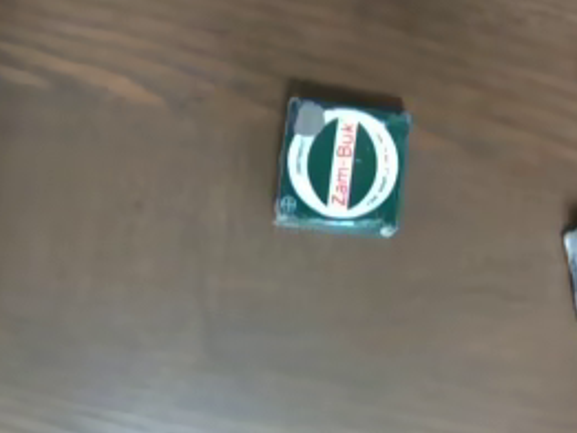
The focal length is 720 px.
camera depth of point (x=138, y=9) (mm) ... 399
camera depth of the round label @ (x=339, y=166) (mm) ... 366
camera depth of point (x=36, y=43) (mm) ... 394
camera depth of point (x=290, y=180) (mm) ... 363
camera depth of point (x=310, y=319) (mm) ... 376
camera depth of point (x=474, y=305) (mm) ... 381
